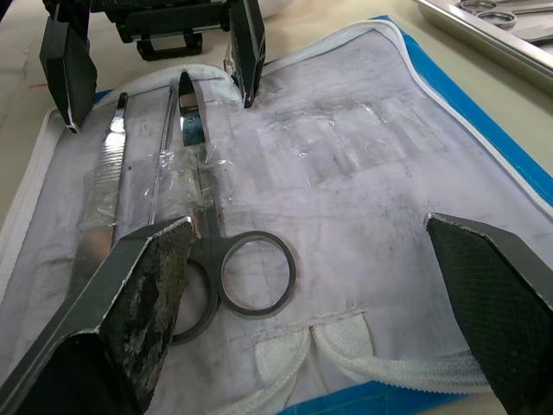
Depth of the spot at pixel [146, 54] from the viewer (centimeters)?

18.8 centimeters

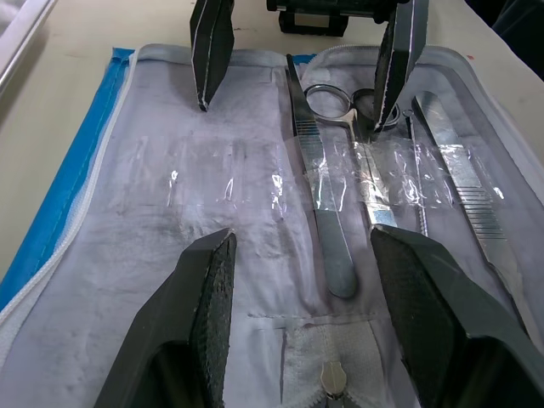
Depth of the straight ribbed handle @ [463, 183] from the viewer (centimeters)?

12.4 centimeters

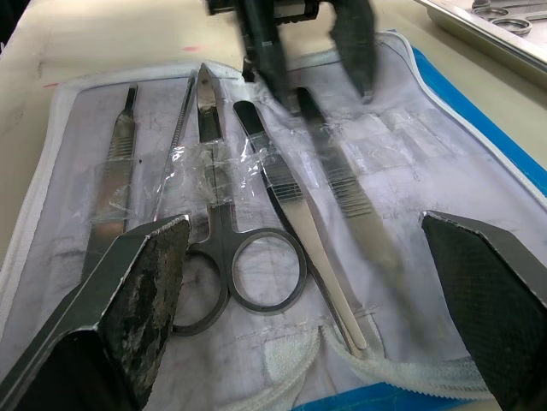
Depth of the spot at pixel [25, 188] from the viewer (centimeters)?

12.2 centimeters

